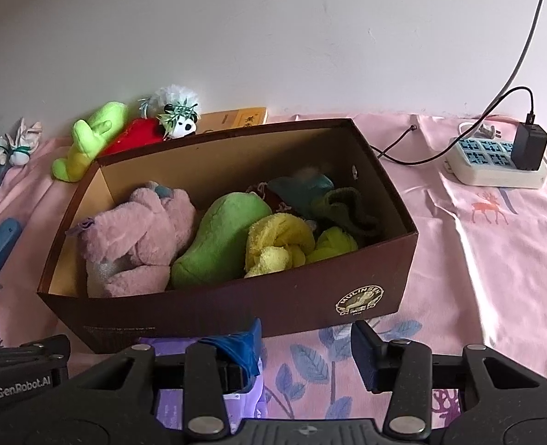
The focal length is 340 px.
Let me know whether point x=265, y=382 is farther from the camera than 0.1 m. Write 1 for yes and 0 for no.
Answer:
1
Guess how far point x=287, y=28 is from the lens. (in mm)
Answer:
I'd estimate 531 mm.
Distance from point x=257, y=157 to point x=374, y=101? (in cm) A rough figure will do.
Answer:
My estimate is 33 cm.
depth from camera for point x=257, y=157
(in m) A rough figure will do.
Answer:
Its depth is about 0.41 m.
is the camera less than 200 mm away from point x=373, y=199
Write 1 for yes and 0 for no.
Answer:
0
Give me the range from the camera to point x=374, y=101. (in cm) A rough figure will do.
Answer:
It's roughly 61 cm from the lens.
